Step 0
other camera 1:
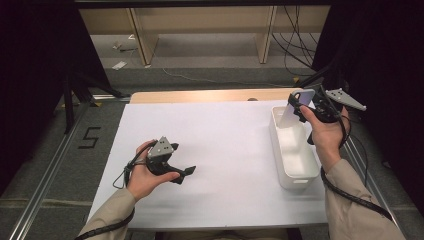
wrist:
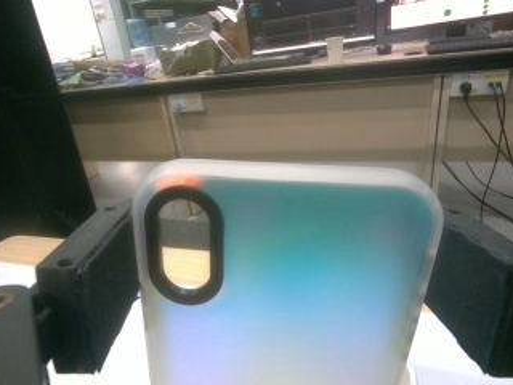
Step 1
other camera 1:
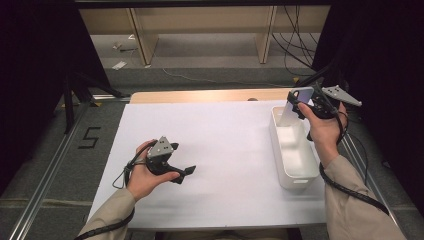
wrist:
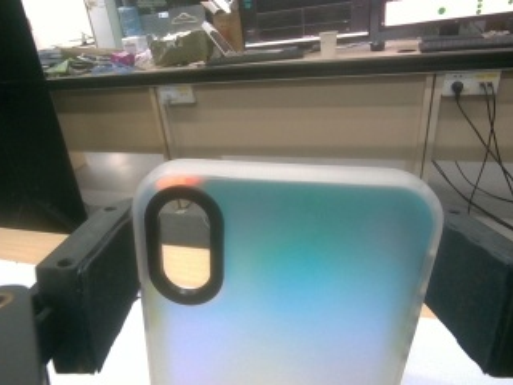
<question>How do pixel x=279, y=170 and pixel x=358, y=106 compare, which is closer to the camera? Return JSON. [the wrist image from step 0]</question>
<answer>{"answer": "pixel x=279, y=170"}</answer>
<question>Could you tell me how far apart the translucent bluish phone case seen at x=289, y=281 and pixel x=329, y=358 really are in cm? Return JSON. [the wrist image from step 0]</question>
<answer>{"answer_cm": 2.5}</answer>
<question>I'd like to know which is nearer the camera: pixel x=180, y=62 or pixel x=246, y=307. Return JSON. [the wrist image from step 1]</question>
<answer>{"answer": "pixel x=246, y=307"}</answer>
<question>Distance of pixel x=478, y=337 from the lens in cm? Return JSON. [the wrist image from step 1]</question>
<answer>{"answer_cm": 8.0}</answer>
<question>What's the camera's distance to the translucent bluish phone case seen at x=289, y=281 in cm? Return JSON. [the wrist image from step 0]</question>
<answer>{"answer_cm": 8.1}</answer>
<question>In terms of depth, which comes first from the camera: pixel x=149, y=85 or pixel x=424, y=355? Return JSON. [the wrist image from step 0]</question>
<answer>{"answer": "pixel x=424, y=355"}</answer>
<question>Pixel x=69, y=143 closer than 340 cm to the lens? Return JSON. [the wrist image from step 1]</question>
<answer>{"answer": true}</answer>
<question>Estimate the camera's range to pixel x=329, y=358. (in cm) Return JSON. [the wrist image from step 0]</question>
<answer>{"answer_cm": 8.9}</answer>
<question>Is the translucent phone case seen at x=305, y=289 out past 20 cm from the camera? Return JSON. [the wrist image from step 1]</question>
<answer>{"answer": false}</answer>
